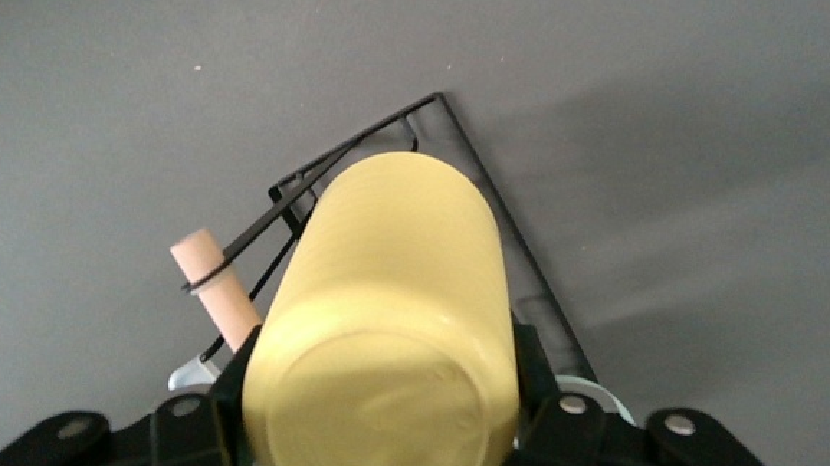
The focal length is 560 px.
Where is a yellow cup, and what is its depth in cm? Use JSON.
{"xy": [380, 340], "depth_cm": 11.6}
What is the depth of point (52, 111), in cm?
38.4
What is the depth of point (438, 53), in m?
0.329
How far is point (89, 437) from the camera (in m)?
0.105
